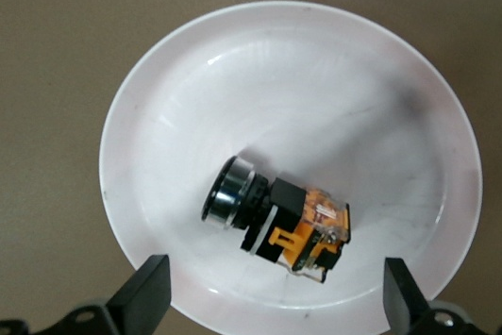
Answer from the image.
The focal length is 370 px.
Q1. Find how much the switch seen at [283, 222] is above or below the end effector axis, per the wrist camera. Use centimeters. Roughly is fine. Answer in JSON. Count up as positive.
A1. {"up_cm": 2}

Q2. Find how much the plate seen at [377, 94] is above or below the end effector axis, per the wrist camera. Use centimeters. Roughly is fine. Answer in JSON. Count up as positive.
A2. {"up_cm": 8}

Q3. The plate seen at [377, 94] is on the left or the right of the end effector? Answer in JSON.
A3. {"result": "right"}

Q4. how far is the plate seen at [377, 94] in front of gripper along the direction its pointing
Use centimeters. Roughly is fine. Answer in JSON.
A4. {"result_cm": 2}

